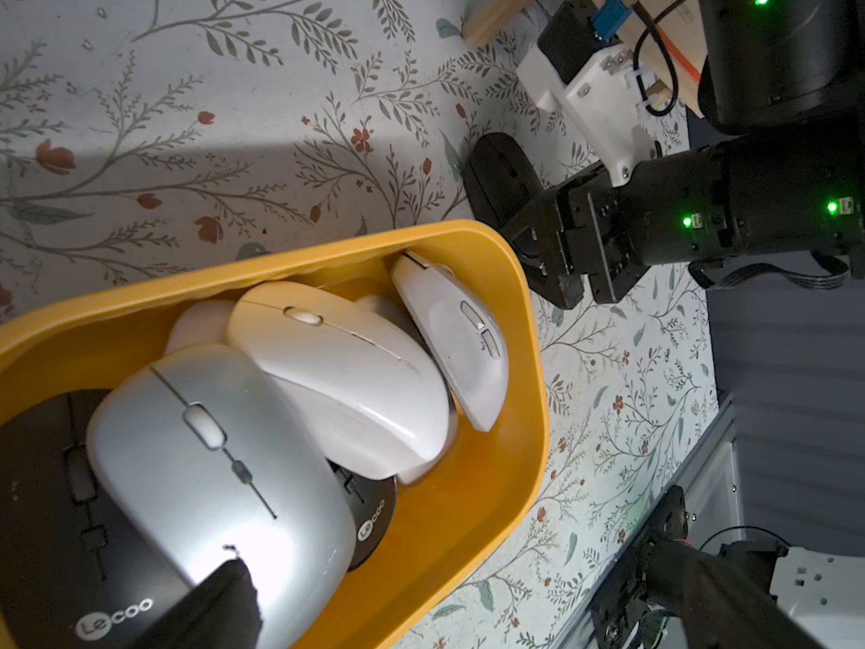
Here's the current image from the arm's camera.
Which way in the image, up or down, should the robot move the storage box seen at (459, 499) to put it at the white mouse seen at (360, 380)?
up

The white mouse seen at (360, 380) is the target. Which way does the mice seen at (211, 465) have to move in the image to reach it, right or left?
right

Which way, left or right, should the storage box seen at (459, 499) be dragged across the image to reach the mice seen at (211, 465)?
left

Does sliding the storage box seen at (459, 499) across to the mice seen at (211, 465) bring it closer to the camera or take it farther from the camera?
closer

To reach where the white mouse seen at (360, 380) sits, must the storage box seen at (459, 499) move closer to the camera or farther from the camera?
closer

